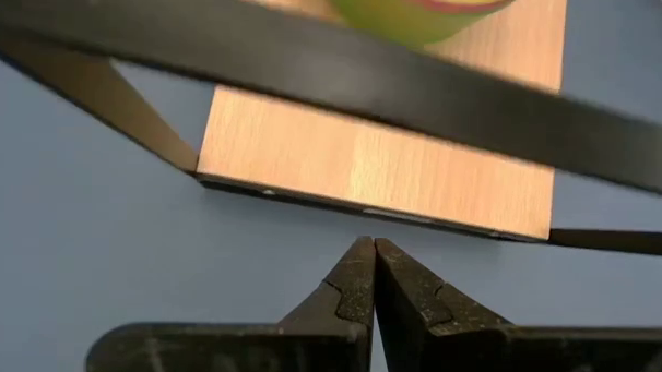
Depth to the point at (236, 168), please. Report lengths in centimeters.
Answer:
18 centimeters
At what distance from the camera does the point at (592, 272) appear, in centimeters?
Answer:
29 centimeters
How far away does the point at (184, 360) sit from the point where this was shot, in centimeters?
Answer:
4 centimeters
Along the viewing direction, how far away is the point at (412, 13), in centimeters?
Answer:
17 centimeters
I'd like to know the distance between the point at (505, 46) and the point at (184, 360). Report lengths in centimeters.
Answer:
24 centimeters
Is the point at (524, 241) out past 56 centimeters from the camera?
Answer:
nope
